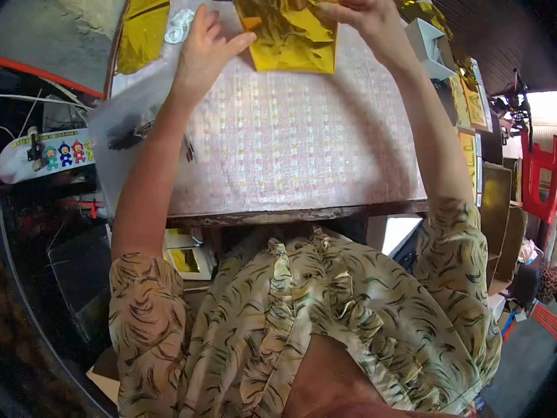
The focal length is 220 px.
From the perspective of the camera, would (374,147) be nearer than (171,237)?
Yes

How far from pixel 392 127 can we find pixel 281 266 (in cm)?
33.1

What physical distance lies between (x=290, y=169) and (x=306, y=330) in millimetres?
249

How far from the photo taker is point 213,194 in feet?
1.14

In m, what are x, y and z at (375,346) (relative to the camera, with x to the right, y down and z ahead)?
(0.102, 0.137, 0.168)

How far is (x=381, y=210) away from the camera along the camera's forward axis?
0.38 meters

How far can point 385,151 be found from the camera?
36.0cm

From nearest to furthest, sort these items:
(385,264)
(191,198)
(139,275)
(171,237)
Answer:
(139,275) → (385,264) → (191,198) → (171,237)

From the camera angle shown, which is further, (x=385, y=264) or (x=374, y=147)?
(x=374, y=147)

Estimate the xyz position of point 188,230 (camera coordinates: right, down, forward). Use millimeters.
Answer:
(-377, 89, 843)

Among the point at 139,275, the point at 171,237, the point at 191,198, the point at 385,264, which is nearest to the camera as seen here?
the point at 139,275

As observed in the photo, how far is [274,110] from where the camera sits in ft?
1.11

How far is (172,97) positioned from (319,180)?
0.865ft

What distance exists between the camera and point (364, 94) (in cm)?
34.0

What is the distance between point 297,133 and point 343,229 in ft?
0.80

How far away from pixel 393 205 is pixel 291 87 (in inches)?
11.33

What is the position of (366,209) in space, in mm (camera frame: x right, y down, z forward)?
(163, 0, 373)

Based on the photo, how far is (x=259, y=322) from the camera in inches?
7.70

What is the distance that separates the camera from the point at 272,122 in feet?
1.12

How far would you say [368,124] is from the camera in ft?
1.16

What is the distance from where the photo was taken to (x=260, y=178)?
0.35m

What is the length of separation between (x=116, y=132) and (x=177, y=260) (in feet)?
2.32
